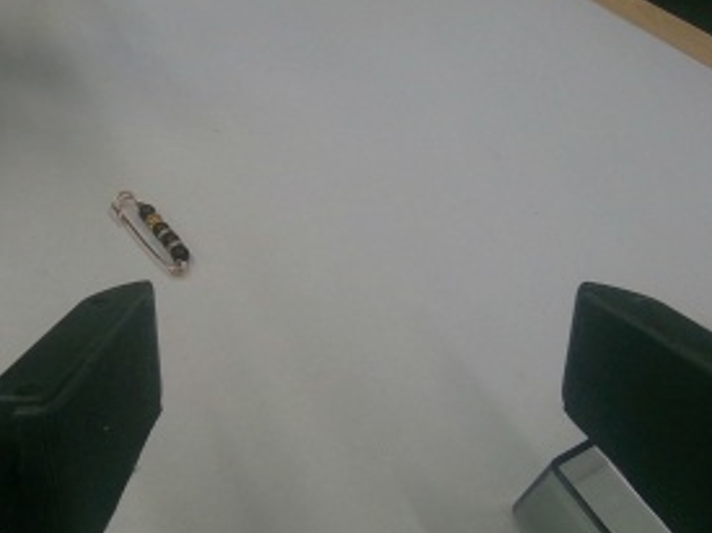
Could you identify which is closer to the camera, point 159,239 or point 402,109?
point 159,239

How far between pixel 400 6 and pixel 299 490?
14.91 inches

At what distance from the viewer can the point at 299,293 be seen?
233 mm

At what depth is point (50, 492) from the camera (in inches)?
2.34

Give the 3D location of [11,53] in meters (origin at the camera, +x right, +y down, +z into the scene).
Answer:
(-0.210, -0.131, 0.325)

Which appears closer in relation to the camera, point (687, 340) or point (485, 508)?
point (687, 340)

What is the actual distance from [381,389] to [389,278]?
0.056 meters

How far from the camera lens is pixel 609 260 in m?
0.274

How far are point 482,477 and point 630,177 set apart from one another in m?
0.205

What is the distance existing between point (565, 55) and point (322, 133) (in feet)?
0.681

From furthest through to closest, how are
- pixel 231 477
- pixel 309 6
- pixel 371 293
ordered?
1. pixel 309 6
2. pixel 371 293
3. pixel 231 477

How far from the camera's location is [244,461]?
0.182m

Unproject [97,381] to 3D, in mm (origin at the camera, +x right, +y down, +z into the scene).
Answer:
(-33, 15, 68)

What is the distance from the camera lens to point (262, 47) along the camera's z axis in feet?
1.206

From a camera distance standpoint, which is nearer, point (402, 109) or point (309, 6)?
point (402, 109)

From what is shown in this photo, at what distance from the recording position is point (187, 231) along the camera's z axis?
0.247 metres

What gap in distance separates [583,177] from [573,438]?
16.0 centimetres

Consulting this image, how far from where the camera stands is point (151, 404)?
0.280 feet

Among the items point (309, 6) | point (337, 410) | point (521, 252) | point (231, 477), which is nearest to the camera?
point (231, 477)

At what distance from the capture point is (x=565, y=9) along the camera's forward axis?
0.472 m

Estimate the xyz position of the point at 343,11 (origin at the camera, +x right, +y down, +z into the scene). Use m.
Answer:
(-0.010, -0.188, 0.419)

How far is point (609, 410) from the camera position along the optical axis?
0.299ft

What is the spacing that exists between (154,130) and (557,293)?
21.7 centimetres
